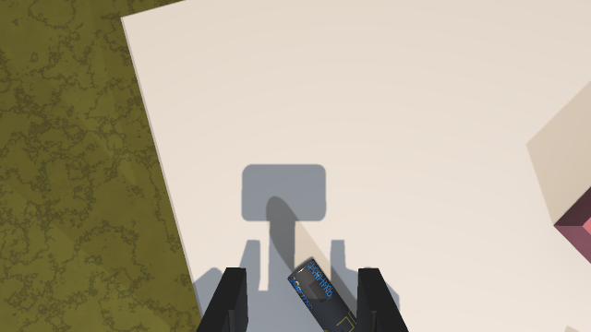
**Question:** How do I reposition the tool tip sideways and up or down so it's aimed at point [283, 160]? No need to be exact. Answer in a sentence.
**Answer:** I'd say 1 centimetre to the left and 3 centimetres up.

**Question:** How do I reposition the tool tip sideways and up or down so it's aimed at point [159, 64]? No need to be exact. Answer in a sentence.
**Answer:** I'd say 9 centimetres to the left and 9 centimetres up.

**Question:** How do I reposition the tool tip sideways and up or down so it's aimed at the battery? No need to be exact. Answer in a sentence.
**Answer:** I'd say 1 centimetre to the right and 4 centimetres down.

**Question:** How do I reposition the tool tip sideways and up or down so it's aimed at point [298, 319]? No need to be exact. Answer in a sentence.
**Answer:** I'd say 0 centimetres to the left and 6 centimetres down.

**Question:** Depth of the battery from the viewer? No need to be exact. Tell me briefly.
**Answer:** Around 19 centimetres.

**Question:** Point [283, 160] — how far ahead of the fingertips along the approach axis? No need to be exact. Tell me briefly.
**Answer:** Close to 10 centimetres.

